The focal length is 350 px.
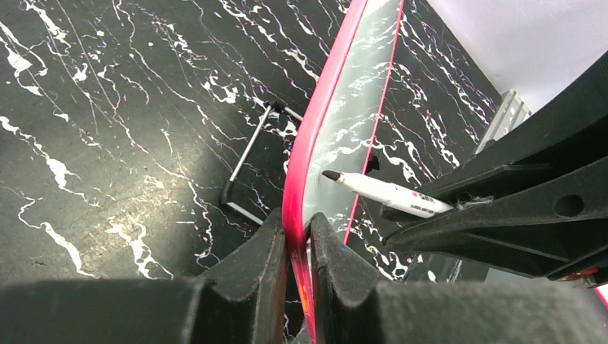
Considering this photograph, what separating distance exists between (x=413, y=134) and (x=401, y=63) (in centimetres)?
13.7

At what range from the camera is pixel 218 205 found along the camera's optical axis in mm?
366

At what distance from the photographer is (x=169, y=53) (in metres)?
0.395

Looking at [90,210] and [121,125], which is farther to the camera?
[121,125]

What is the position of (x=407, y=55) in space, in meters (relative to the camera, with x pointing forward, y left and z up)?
(0.625, -0.185, 0.207)

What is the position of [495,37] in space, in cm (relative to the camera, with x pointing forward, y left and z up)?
(72.2, -39.6, 27.7)

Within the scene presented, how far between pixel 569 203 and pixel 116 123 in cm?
35.7

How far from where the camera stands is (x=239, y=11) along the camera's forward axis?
18.30 inches

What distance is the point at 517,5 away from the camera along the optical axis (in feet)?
2.194

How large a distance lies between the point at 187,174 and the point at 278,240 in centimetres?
27.5

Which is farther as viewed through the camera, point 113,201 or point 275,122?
point 275,122

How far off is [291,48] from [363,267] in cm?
45.1

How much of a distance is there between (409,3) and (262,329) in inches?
29.05

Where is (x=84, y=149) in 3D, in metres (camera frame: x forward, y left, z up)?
(0.321, 0.202, 0.021)

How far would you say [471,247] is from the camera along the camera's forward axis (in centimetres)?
17.1

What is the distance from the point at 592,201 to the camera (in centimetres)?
12.1

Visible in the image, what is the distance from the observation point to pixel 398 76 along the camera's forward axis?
0.593 m

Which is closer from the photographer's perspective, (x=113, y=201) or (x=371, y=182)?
(x=371, y=182)

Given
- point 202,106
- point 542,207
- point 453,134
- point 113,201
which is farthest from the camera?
point 453,134

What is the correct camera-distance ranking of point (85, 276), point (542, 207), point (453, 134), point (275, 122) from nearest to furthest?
point (542, 207)
point (85, 276)
point (275, 122)
point (453, 134)

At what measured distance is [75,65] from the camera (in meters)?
0.340

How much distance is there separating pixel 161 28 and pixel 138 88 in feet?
0.281

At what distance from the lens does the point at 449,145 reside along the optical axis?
0.601 m
